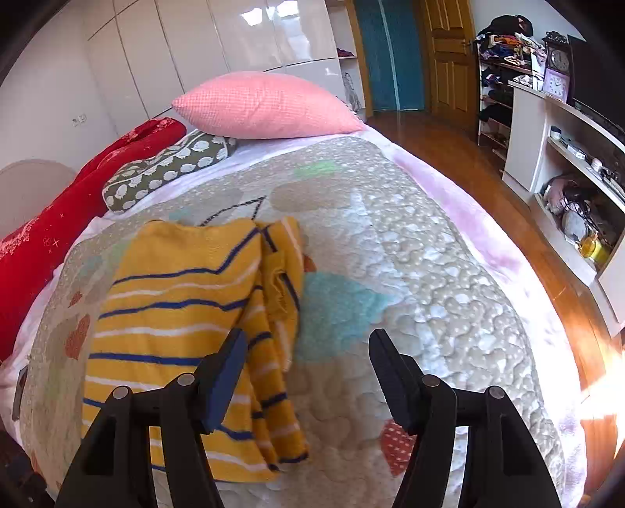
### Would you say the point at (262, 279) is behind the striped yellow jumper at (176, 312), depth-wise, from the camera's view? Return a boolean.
true

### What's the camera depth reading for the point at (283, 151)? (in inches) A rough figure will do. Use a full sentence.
The point at (283, 151) has a depth from the camera of 19 inches.

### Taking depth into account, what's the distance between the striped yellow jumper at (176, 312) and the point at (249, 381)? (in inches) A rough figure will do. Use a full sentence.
Measured in 3D, the distance from the striped yellow jumper at (176, 312) to the point at (249, 381) is 3 inches.

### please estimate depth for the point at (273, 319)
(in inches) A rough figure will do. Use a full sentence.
From the look of it, the point at (273, 319) is 7 inches from the camera.

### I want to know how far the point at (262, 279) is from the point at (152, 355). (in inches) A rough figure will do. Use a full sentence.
A straight line from the point at (262, 279) to the point at (152, 355) would be 4 inches long.

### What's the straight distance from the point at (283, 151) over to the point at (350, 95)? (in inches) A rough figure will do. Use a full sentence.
In the real scene, the point at (283, 151) and the point at (350, 95) are separated by 86 inches, point to point.

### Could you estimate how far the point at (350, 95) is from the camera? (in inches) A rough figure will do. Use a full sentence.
Seen from the camera, the point at (350, 95) lies at a depth of 77 inches.

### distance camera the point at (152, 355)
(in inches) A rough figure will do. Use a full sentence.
The point at (152, 355) lies at roughly 5 inches from the camera.

